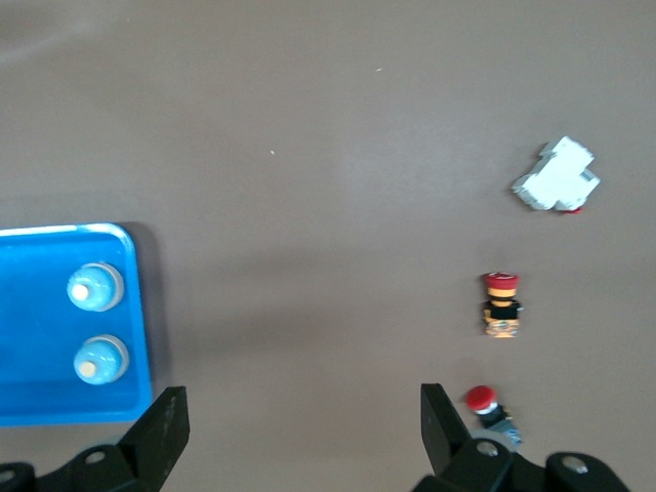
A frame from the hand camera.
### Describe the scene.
A plain grey-brown surface holds a blue tray on the left with two light-blue, round-topped objects in it. On the right are a white plastic electrical-looking block and two small parts with red caps. Black gripper fingers reach in from the bottom edge.

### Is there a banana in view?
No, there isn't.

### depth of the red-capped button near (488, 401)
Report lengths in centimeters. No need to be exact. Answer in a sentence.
It's 50 centimeters away.

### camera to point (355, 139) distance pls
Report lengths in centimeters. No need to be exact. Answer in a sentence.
It's about 50 centimeters away.

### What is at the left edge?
A blue tray.

